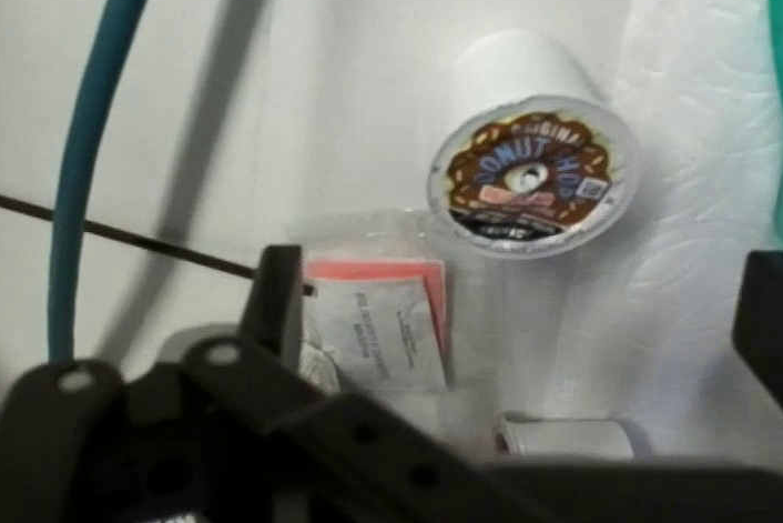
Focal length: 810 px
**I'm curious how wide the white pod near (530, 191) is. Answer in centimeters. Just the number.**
4.7

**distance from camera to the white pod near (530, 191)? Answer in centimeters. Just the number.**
19.9

